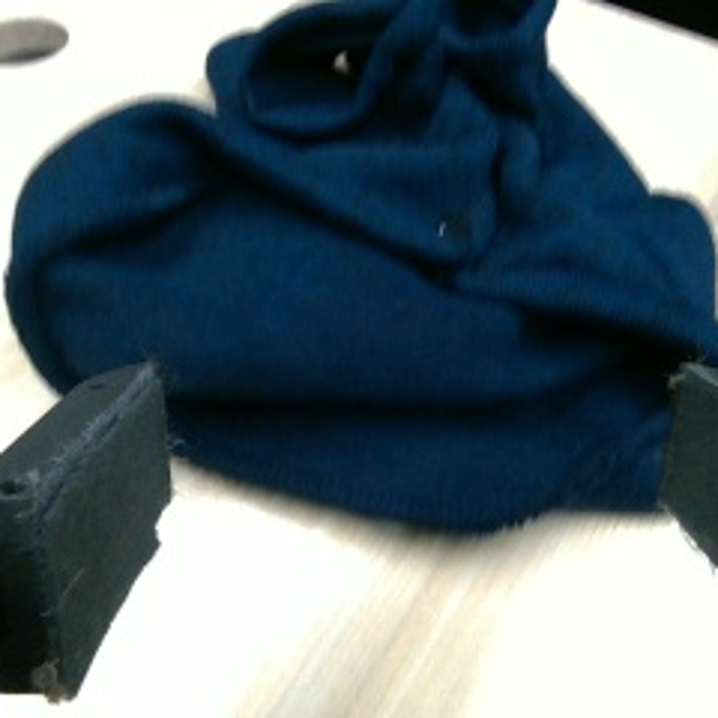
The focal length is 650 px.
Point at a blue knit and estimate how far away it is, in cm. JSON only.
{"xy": [399, 273], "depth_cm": 19.2}
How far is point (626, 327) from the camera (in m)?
0.196
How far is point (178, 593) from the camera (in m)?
0.180
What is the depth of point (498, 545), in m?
0.194
